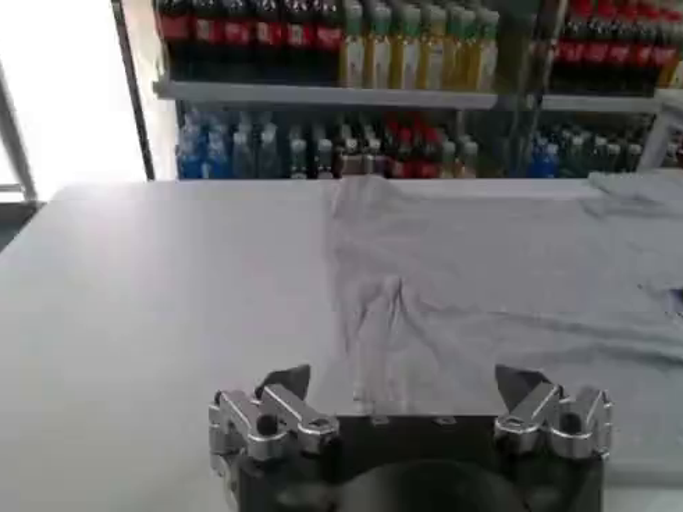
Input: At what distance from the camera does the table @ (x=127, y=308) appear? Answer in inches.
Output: Around 13.1in.
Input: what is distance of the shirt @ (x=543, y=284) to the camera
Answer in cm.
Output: Maybe 37.2cm.
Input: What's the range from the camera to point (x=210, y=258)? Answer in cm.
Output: Depth: 39.0cm.
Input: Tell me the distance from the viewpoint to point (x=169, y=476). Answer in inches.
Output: That's 8.9in.
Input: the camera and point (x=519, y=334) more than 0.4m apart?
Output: no
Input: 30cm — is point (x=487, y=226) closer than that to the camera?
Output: no
